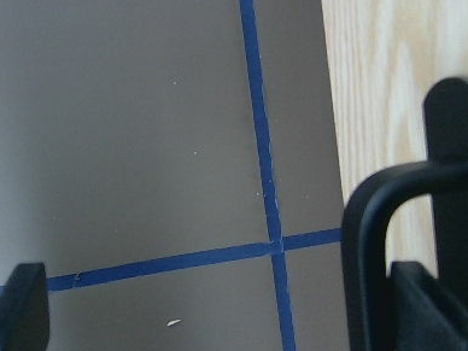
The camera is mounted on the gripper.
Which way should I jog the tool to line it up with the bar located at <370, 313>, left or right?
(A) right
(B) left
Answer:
(A) right
